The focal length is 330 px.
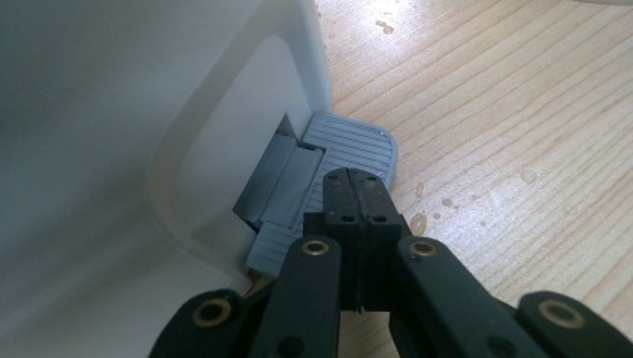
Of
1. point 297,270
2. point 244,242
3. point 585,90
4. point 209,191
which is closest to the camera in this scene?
point 297,270

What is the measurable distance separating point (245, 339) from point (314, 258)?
0.065ft

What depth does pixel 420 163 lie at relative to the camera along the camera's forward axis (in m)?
0.135

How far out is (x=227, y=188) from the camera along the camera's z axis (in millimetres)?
98

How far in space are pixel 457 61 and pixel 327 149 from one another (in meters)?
0.084

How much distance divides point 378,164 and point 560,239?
6.7cm

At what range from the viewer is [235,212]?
0.118 m

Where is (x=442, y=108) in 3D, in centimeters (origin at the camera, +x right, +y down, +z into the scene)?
(5.7, -3.2, 14.6)

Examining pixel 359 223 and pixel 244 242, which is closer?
pixel 359 223

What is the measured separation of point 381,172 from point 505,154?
0.052 m

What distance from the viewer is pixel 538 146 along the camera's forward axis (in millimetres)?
127

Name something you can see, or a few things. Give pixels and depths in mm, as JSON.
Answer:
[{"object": "grey pedal", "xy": [351, 146], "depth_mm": 128}]

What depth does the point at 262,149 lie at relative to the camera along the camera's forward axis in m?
0.109

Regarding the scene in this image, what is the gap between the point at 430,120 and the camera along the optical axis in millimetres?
144

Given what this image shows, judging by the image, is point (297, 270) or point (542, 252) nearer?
point (297, 270)

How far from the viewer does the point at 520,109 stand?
0.449ft

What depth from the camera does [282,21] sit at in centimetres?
9.4

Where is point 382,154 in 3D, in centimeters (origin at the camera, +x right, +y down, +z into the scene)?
(2.6, -1.0, 12.6)
